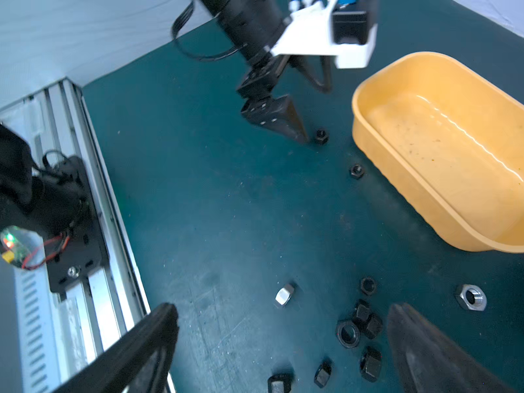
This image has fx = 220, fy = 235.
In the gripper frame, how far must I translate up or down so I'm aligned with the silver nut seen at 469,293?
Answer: down 0.119 metres
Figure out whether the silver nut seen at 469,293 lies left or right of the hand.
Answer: right
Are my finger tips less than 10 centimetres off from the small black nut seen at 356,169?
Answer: nope
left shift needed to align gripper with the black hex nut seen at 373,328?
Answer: nope
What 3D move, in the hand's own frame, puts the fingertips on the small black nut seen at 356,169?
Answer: right 0.113 metres / down 0.030 metres / forward 0.243 metres
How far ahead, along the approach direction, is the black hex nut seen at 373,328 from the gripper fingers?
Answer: 0.088 metres
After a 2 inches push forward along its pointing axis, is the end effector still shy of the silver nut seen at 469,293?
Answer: yep
